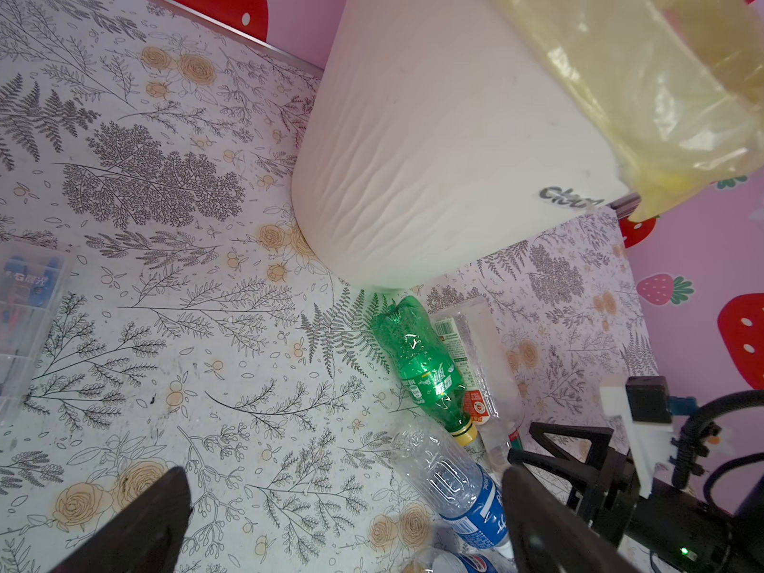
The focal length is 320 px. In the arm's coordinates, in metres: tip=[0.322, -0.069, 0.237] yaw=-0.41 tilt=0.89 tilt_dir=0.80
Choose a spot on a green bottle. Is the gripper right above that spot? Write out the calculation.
Green bottle: pixel (401, 329)
Spot straight below the gripper: (243, 447)
Offset right in the image: about 0.144 m
Offset up in the image: about 0.105 m
Image right, in the arm's axes = (cos(yaw), sin(yaw)) = (cos(-0.41), sin(-0.41)) = (0.917, -0.399)
Image up, in the arm's axes = (-sin(yaw), cos(yaw)) = (0.399, 0.917)
Move = offset right * image right + offset up * image up = 0.144 * (0.917, -0.399) + 0.105 * (0.399, 0.917) = (0.174, 0.039) m
Target = tip + move = (0.322, -0.069) + (0.174, 0.039) = (0.496, -0.030) m
Distance to move = sqrt(0.174^2 + 0.039^2) = 0.178 m
Lined up (within 0.02 m)? 0.178 >= 0.02, so no
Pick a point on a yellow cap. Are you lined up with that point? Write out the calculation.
Yellow cap: pixel (468, 434)
Spot straight below the gripper: (243, 447)
Offset right in the image: about 0.231 m
Offset up in the image: about 0.006 m
Image right, in the arm's axes = (cos(yaw), sin(yaw)) = (cos(-0.41), sin(-0.41)) = (0.917, -0.399)
Image up, in the arm's axes = (-sin(yaw), cos(yaw)) = (0.399, 0.917)
Move = offset right * image right + offset up * image up = 0.231 * (0.917, -0.399) + 0.006 * (0.399, 0.917) = (0.214, -0.087) m
Target = tip + move = (0.322, -0.069) + (0.214, -0.087) = (0.536, -0.156) m
Distance to move = sqrt(0.214^2 + (-0.087)^2) = 0.231 m
Lined up (within 0.02 m)? 0.231 >= 0.02, so no
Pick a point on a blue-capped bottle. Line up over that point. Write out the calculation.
Blue-capped bottle: pixel (430, 460)
Spot straight below the gripper: (243, 447)
Offset right in the image: about 0.165 m
Offset up in the image: about -0.013 m
Image right, in the arm's axes = (cos(yaw), sin(yaw)) = (cos(-0.41), sin(-0.41)) = (0.917, -0.399)
Image up, in the arm's axes = (-sin(yaw), cos(yaw)) = (0.399, 0.917)
Move = offset right * image right + offset up * image up = 0.165 * (0.917, -0.399) + (-0.013) * (0.399, 0.917) = (0.146, -0.078) m
Target = tip + move = (0.322, -0.069) + (0.146, -0.078) = (0.468, -0.147) m
Distance to move = sqrt(0.146^2 + (-0.078)^2) = 0.166 m
Lined up before moving (within 0.02 m)? 0.166 >= 0.02, so no
